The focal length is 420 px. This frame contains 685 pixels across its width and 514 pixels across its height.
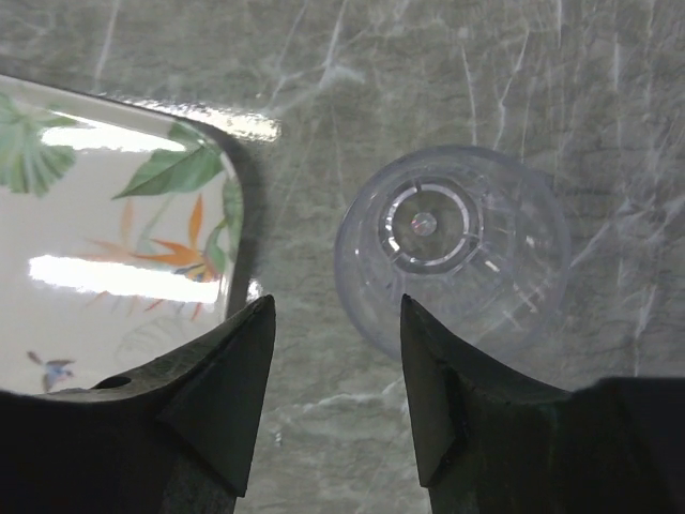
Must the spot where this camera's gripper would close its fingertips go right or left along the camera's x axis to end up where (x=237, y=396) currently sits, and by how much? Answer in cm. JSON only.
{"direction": "left", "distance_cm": 2.2}

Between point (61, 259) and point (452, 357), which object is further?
point (61, 259)

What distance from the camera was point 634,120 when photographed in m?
0.214

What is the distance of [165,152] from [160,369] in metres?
0.183

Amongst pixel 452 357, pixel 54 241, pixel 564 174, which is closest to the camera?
pixel 452 357

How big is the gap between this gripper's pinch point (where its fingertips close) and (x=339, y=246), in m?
0.096

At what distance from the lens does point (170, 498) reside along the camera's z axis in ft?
0.233

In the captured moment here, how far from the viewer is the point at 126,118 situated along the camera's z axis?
22.9 cm

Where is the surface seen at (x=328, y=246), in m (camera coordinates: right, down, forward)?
(-0.013, -0.005, 0.244)

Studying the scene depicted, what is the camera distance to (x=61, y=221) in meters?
0.247

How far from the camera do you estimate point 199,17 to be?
220mm

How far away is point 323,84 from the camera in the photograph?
0.223m

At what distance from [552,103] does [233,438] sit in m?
0.214

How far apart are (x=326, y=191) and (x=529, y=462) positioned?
7.91 inches

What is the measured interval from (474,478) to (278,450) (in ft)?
0.799

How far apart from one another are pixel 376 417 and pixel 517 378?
0.206 meters

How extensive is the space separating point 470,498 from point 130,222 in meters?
0.238

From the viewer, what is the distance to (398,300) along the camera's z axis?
0.811ft

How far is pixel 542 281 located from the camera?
238 mm

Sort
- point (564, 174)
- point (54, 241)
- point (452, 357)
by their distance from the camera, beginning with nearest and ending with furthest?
point (452, 357) → point (564, 174) → point (54, 241)

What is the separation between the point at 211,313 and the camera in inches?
10.02

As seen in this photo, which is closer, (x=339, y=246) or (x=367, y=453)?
(x=339, y=246)

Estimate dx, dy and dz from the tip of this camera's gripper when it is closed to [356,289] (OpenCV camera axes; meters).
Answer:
(0.009, 0.002, 0.099)

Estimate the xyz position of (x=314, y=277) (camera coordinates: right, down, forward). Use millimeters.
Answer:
(-21, 14, 249)

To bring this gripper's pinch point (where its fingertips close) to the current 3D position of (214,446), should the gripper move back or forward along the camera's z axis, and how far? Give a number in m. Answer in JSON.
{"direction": "back", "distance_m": 0.064}

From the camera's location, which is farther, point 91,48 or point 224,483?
point 91,48

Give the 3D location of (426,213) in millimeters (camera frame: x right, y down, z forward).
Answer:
(42, -23, 234)
